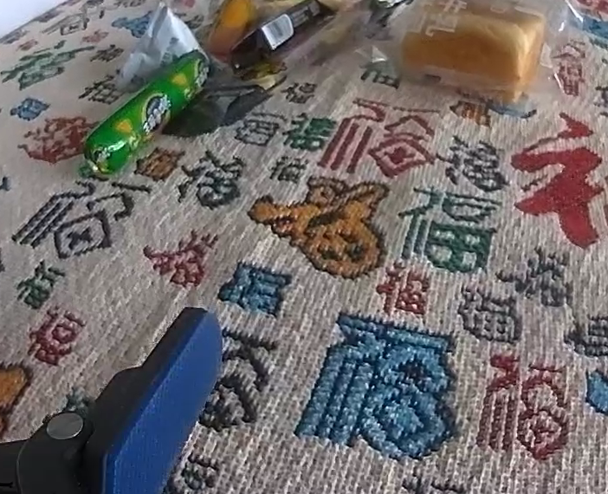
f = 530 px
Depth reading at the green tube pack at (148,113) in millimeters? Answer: roughly 250 mm
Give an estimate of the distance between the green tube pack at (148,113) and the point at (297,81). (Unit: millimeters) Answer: roughly 98 mm
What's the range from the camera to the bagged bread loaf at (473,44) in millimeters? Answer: roughly 259 mm
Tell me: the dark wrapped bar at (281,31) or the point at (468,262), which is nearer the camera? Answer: the point at (468,262)
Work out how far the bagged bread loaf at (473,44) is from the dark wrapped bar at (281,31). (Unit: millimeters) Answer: roughly 114 mm
